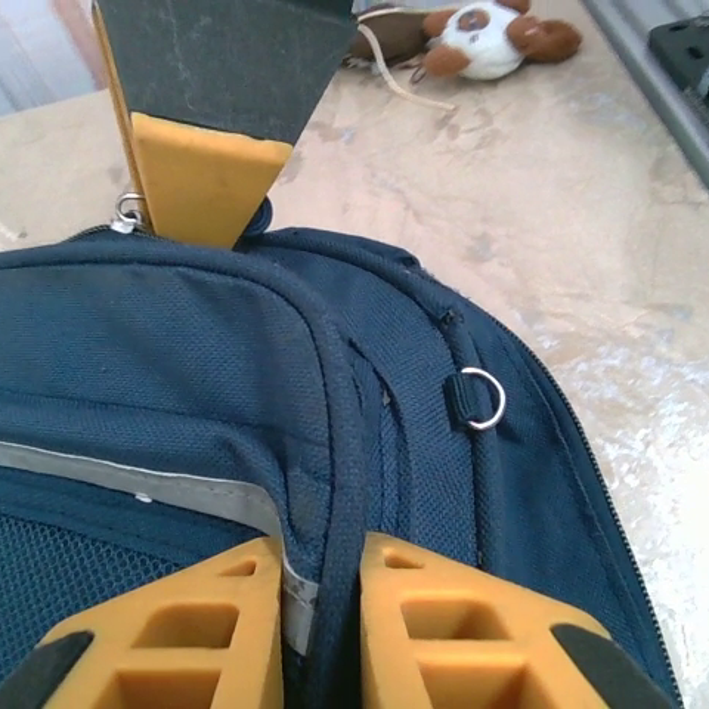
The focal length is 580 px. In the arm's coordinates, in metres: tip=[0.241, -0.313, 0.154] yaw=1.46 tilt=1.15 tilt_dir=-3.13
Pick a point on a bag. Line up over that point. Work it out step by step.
Bag: pixel (105, 406)
Going straight down, the gripper lands at: (316, 560)
Gap right in the picture ≈ -0.051 m
Gap up in the picture ≈ 0.039 m
Picture right, in the arm's axes = (cos(yaw), sin(yaw)) = (cos(1.46), sin(1.46)) = (0.111, 0.994)
Picture up, in the arm's axes = (-sin(yaw), cos(yaw)) = (-0.994, 0.111)
Move = gap right * picture right + gap up * picture up = -0.051 * (0.111, 0.994) + 0.039 * (-0.994, 0.111) = (-0.044, -0.046) m
Goal = tip + move = (0.241, -0.313) + (-0.044, -0.046) = (0.197, -0.359) m
Distance to move = sqrt((-0.044)^2 + (-0.046)^2) = 0.064 m
Lined up before moving (within 0.02 m)? 0.064 >= 0.02, so no
